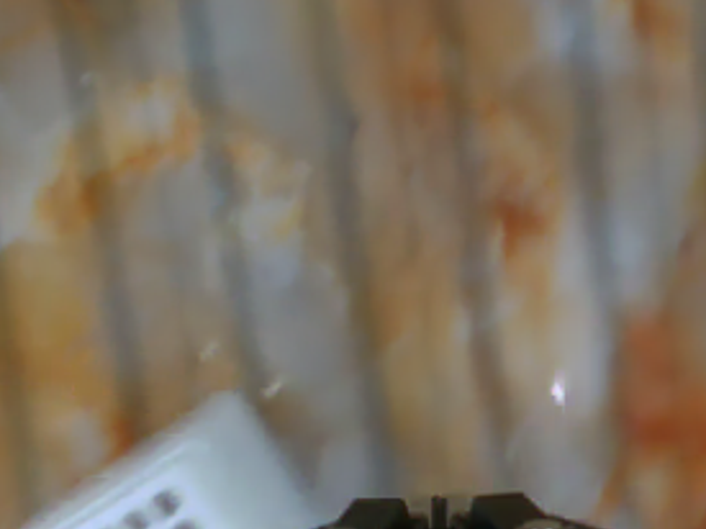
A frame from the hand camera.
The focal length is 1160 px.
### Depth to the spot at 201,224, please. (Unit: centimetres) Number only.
38.4

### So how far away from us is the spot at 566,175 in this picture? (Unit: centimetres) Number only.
36.6

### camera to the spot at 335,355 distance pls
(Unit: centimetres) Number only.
38.8

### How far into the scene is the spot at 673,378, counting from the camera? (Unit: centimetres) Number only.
37.5

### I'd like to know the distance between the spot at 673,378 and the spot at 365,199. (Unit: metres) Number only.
0.117

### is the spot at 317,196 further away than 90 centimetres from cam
No.

